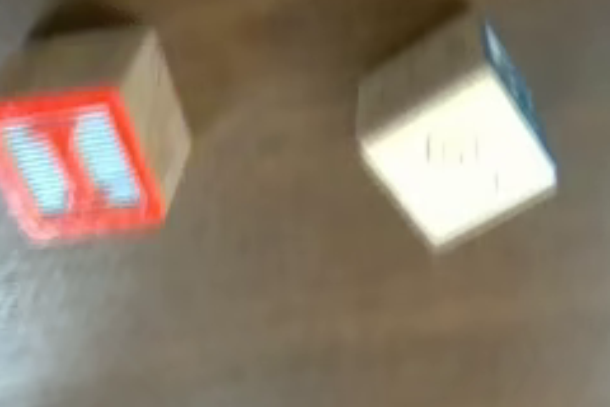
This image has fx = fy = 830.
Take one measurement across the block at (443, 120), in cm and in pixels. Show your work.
Physical size ≈ 4.1 cm
Edges: (402, 53), (502, 218)
Size in the image = √((502 - 402)² + (218 - 53)²) = 193 px
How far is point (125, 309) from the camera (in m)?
0.221
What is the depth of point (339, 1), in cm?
16.9
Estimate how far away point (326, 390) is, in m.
0.242
